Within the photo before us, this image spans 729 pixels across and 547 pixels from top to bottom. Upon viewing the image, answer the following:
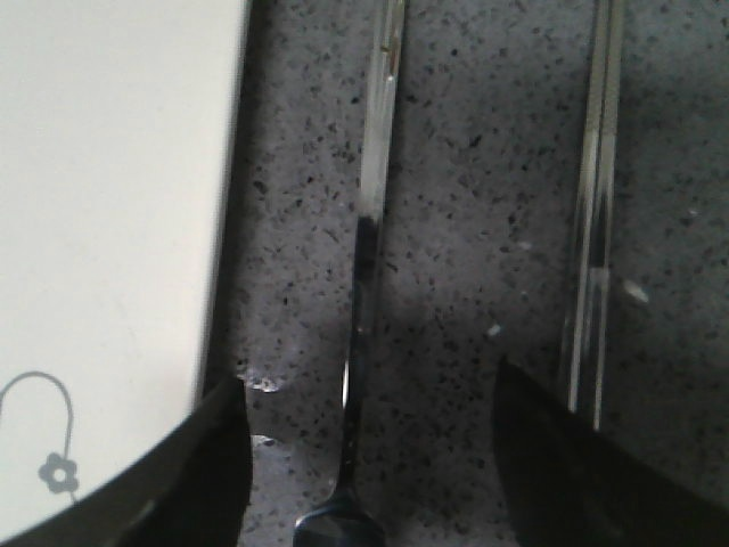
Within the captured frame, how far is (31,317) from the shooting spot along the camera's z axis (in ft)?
0.536

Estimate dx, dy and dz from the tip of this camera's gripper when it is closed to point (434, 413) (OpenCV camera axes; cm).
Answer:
(1.7, 0.9, 3.5)

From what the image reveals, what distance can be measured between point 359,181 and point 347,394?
0.194ft

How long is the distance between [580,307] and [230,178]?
0.102 m

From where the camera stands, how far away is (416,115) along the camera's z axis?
157 millimetres

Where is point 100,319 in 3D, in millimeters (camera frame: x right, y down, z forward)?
(-74, 17, 161)

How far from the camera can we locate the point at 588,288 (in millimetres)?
149

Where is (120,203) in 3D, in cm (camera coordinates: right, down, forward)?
(-6.9, -1.6, 16.3)

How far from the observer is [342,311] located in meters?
0.155

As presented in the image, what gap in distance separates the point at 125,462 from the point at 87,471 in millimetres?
12

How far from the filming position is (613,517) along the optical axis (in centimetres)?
6.5

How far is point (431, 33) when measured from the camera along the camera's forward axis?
15.8cm

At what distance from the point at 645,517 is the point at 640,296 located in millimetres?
96

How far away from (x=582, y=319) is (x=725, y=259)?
0.039m

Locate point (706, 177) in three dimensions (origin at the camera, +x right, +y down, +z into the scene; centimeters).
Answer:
(9.1, -2.2, 14.9)

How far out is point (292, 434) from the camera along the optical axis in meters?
0.155

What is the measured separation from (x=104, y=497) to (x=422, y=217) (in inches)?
4.13

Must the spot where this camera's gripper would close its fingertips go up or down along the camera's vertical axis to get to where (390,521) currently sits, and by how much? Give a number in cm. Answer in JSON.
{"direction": "down", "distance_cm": 3.8}

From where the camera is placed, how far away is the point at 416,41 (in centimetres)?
15.8

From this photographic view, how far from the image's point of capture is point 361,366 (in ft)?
0.504

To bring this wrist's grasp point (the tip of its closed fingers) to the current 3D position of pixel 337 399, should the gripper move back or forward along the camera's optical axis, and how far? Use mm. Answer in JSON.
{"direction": "forward", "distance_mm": 38}

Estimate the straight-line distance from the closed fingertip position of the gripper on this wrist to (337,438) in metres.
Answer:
0.042
